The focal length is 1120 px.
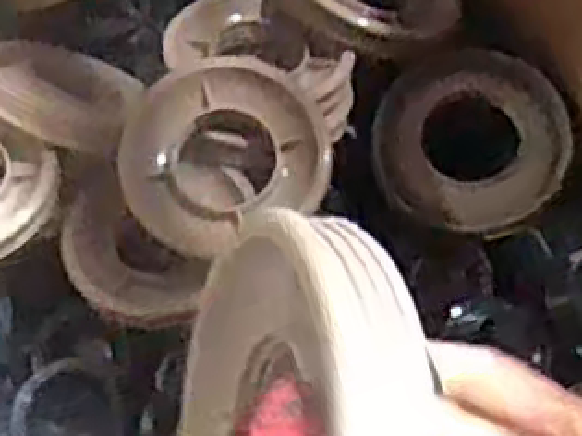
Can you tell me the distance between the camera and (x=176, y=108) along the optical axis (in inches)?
27.46

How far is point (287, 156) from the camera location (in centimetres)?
68.6

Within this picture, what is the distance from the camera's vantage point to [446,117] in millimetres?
737

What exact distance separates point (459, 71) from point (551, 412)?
0.463 meters

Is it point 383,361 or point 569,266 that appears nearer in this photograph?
point 383,361

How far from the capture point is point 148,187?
67.6 cm

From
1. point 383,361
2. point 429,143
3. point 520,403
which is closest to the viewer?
point 383,361

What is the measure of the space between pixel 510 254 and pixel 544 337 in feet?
0.213

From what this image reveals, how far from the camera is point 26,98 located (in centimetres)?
70.8

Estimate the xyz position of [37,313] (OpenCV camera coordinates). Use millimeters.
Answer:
(-170, 64, 741)

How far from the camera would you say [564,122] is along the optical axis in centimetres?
73.8

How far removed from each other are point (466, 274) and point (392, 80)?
134 millimetres

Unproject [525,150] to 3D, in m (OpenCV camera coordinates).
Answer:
(0.151, -0.043, 0.739)

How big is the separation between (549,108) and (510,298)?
0.428ft

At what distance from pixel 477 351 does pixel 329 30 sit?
0.455 m

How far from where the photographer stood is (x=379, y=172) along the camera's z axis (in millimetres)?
745

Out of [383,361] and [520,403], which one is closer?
[383,361]

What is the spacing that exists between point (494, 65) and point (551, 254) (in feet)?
0.425

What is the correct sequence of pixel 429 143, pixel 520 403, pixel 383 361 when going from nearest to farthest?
pixel 383 361 → pixel 520 403 → pixel 429 143

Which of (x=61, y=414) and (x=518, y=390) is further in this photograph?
(x=61, y=414)

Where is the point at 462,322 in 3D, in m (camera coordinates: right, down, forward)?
(0.107, 0.065, 0.712)

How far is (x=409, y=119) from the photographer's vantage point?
2.415ft

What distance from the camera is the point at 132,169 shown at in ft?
2.218
